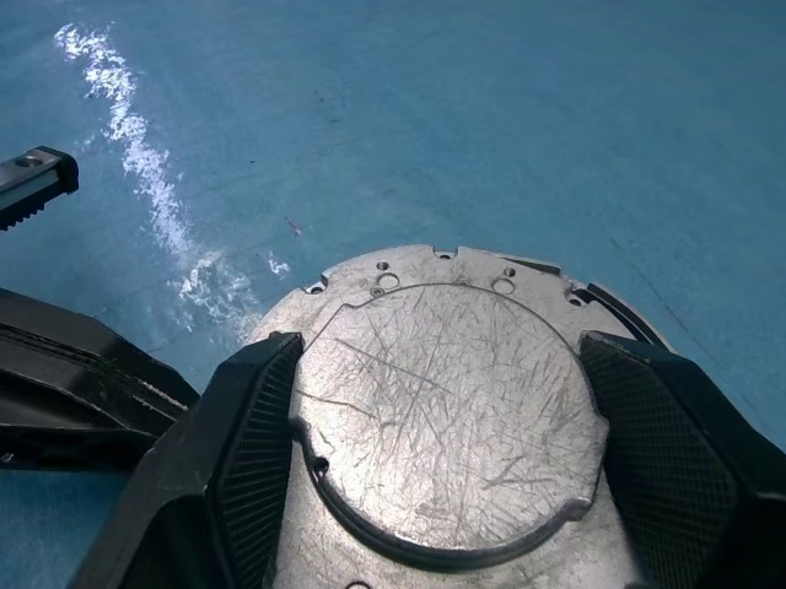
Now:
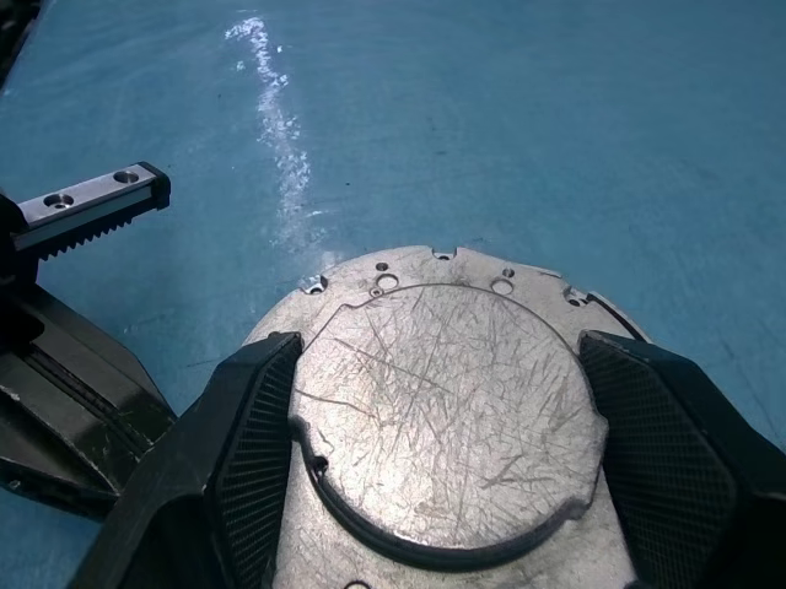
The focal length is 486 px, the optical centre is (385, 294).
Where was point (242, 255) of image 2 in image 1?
[164, 244]
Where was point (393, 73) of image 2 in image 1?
[269, 53]
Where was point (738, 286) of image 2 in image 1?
[607, 192]
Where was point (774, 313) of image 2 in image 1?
[637, 208]
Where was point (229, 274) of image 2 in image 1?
[155, 264]
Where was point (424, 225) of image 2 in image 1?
[336, 186]
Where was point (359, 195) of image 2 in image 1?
[266, 170]
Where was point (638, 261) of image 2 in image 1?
[527, 186]
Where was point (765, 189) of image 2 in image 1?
[610, 113]
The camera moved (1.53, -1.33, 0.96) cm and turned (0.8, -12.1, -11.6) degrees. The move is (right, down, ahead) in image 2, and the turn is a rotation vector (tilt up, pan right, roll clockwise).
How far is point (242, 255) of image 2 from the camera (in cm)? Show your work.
Same point in image 1: (164, 244)
Lens distortion: small
With the camera's turn undone = (164, 244) rotated by (-0.8, 12.1, 11.6) degrees = (291, 223)
Shift in x = 291 - 242 = 49 px
Pixels from centre = 291 - 385 = -94 px
Depth = (focal length * move right - pixels from centre * move ahead) / shift = (486 * 1.53 - (-94) * 0.96) / 49 = (743.58 - (-90.24)) / 49 = 833.82 / 49 = 17.0 cm
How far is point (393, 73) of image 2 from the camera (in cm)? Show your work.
Same point in image 1: (269, 53)
Lens distortion: small
With the camera's turn undone = (269, 53) rotated by (-0.8, 12.1, 11.6) degrees = (422, 58)
Shift in x = 422 - 393 = 29 px
Pixels from centre = 422 - 385 = 37 px
Depth = (focal length * move right - pixels from centre * move ahead) / shift = (486 * 1.53 - 37 * 0.96) / 29 = (743.58 - 35.52) / 29 = 708.06 / 29 = 24.4 cm
